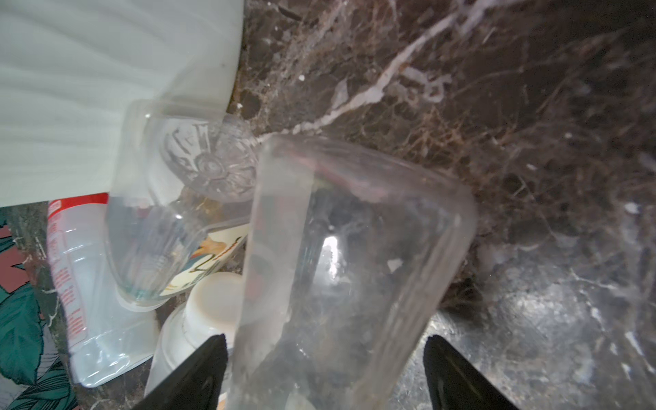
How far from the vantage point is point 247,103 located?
0.464 feet

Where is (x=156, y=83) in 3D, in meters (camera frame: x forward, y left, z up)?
(0.104, 0.076, 0.054)

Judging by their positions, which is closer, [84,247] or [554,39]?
[554,39]

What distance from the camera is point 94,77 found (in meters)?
0.086

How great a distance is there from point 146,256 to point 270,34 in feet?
0.417

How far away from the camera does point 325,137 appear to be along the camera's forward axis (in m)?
0.123

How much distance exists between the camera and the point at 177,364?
12.5 cm

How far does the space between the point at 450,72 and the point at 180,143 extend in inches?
4.64

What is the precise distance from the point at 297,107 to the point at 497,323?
138 mm

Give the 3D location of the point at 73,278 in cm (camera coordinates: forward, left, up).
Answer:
(17.5, 19.1, -4.8)

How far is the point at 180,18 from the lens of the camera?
0.331ft

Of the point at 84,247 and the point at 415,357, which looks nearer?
the point at 415,357

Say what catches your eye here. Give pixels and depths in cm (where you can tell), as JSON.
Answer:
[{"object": "red-labelled bottle", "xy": [70, 277], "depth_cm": 17.6}, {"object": "clear bottle", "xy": [354, 265]}]

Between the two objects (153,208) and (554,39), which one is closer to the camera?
(554,39)

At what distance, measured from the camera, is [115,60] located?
0.290ft

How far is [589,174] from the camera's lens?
0.266 feet

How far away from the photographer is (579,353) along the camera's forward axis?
0.091 meters

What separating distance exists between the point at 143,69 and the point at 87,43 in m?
0.018
